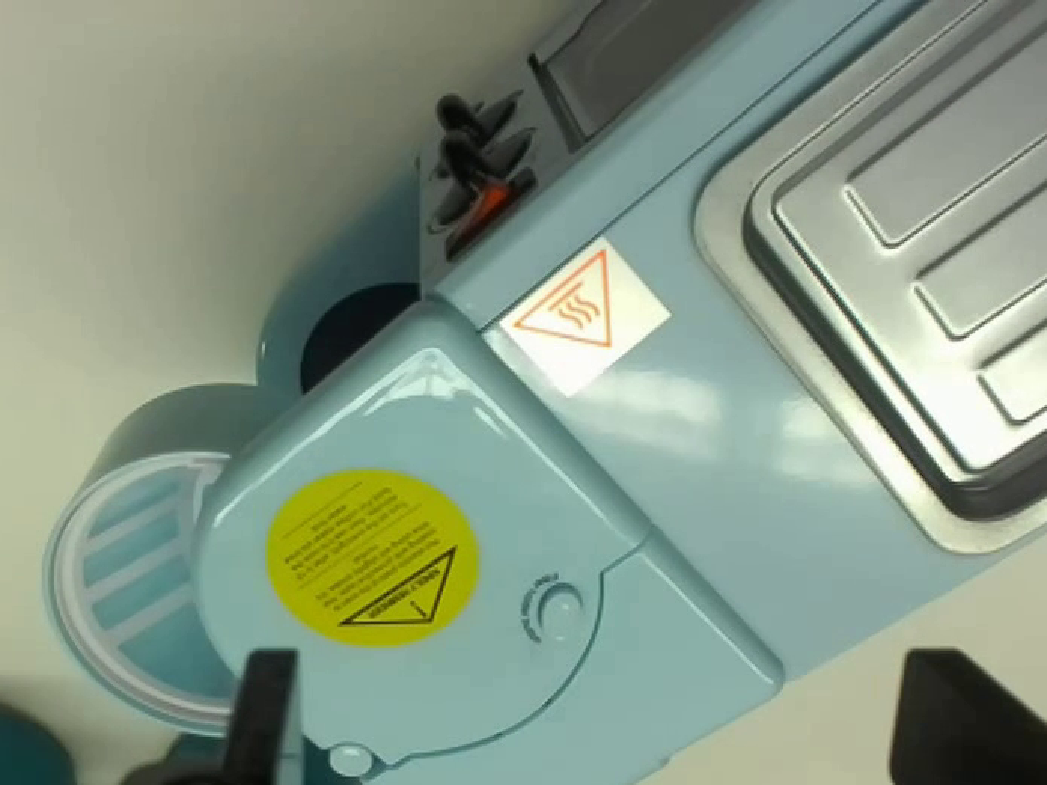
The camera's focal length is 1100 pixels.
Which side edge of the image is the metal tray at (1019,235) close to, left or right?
right

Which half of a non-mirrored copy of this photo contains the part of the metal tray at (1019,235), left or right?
right

